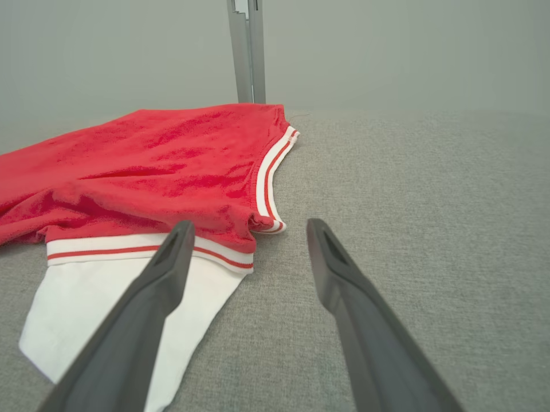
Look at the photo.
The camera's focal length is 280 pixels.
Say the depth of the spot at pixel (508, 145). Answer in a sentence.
In camera coordinates, the spot at pixel (508, 145) has a depth of 32 cm.
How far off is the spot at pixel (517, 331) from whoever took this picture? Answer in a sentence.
The estimated depth of the spot at pixel (517, 331) from the camera is 17 cm.
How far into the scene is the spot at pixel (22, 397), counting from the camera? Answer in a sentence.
In this image, the depth of the spot at pixel (22, 397) is roughly 14 cm.
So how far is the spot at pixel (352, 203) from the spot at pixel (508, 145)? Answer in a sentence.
In the real scene, the spot at pixel (352, 203) and the spot at pixel (508, 145) are separated by 21 cm, point to point.
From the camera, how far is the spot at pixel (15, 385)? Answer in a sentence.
The estimated depth of the spot at pixel (15, 385) from the camera is 14 cm.
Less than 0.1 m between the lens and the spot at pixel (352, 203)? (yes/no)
No
